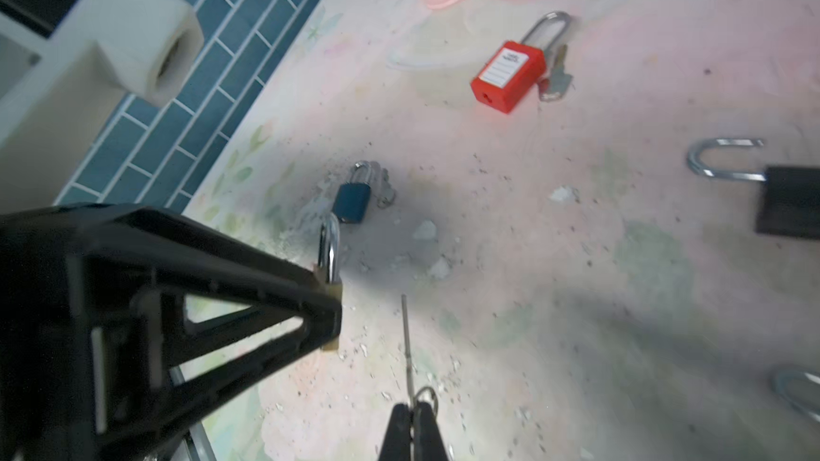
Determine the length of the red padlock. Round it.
10 cm
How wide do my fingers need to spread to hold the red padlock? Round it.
4 cm
